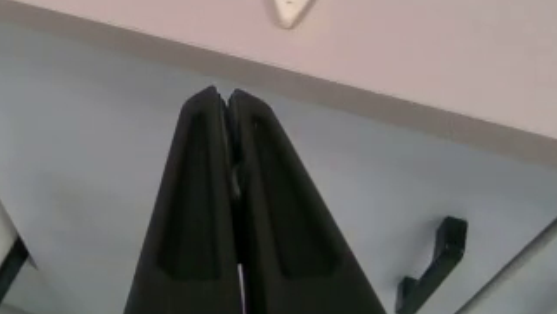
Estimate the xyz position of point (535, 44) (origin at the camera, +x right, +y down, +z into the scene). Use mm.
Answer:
(115, -52, 275)

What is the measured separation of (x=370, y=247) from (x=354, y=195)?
0.058 metres

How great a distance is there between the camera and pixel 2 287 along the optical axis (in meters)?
0.588

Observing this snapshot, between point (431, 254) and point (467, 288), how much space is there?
43 mm

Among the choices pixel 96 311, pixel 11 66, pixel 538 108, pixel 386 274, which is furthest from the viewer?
pixel 96 311

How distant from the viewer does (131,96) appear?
0.314m

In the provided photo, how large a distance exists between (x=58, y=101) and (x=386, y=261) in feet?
0.768

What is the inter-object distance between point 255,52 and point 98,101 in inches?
4.86

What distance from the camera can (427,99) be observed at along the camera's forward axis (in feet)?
0.823

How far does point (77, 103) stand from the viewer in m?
0.336

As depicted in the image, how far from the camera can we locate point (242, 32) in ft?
0.851

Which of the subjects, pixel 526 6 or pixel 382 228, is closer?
pixel 526 6

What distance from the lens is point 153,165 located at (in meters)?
0.373

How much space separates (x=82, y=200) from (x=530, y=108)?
33.7 cm

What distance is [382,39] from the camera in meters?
0.267

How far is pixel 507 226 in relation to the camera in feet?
1.043

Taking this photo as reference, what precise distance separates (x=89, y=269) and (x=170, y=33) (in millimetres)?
409

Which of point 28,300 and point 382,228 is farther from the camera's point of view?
point 28,300

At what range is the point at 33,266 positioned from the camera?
2.129 ft

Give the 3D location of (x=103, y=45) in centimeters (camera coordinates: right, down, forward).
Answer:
(-9.3, -5.8, 28.5)

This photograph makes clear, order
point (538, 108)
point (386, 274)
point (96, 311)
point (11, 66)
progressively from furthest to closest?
point (96, 311) → point (386, 274) → point (11, 66) → point (538, 108)

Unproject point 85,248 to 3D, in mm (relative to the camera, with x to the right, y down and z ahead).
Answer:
(-190, 91, 538)

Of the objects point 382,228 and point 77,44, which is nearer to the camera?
point 77,44
